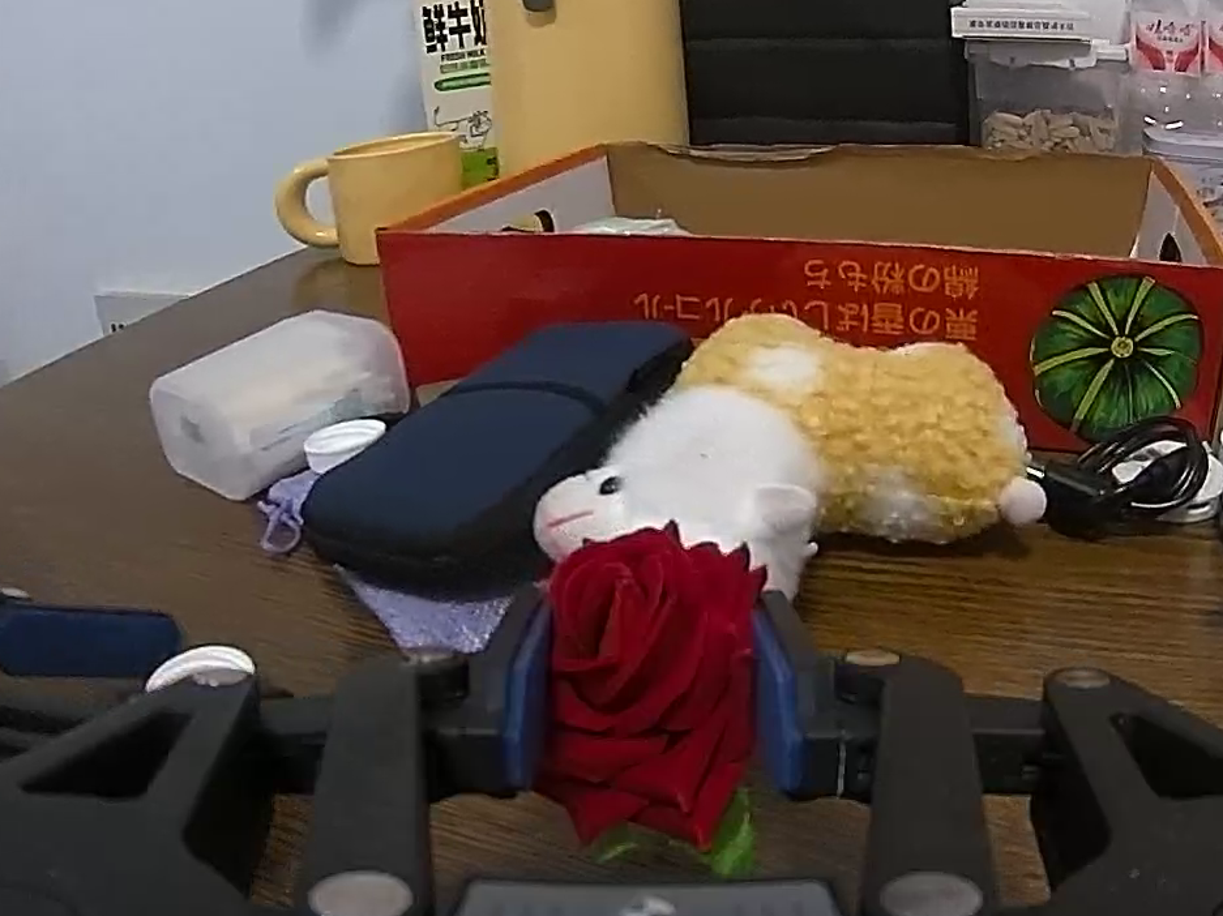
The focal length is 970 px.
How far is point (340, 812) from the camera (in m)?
0.066
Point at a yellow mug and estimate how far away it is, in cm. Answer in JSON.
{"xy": [398, 175], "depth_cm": 61.7}
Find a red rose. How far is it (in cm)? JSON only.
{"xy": [651, 617], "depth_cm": 12.4}
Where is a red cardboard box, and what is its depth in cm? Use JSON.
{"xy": [1087, 275], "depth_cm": 28.6}
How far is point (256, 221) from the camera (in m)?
1.130
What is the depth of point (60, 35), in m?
1.170
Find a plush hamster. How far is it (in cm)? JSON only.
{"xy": [913, 435], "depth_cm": 24.7}
